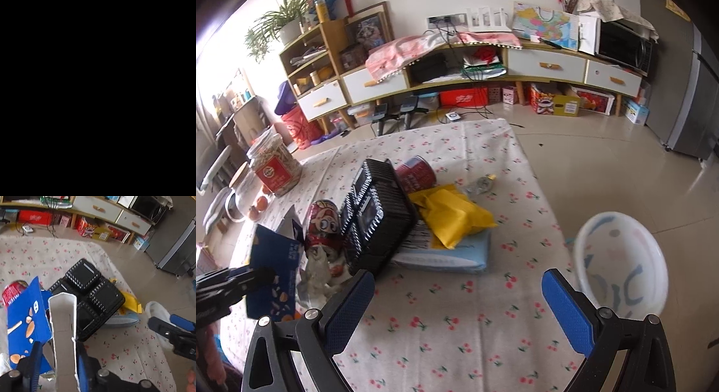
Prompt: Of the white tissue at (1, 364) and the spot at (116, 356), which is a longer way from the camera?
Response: The spot at (116, 356)

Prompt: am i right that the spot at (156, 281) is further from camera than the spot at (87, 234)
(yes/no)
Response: Yes

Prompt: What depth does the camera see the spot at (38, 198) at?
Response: Approx. 35.7 in

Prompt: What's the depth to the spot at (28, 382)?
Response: Approx. 2.4 in

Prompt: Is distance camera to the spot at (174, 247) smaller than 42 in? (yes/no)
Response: No

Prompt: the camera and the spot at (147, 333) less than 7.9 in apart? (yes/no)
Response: No

